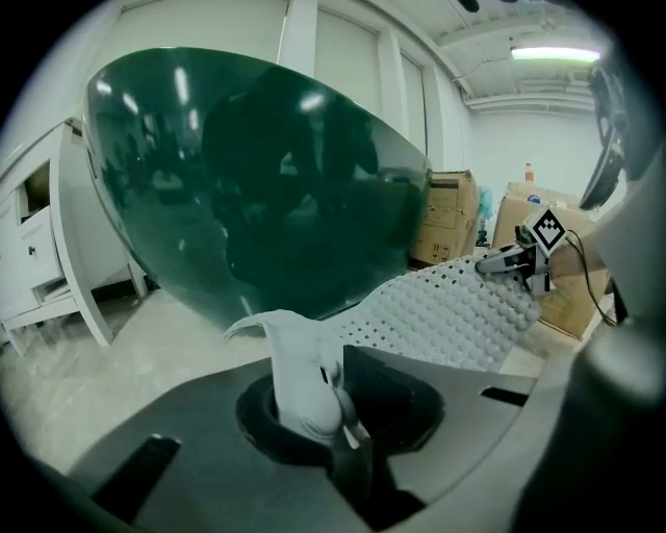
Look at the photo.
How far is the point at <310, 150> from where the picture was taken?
Maybe 0.231 metres.
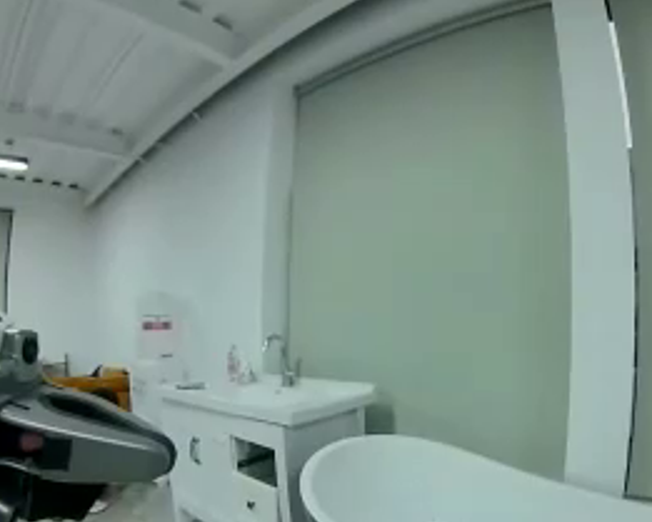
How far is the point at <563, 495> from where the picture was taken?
Maybe 0.857 metres.
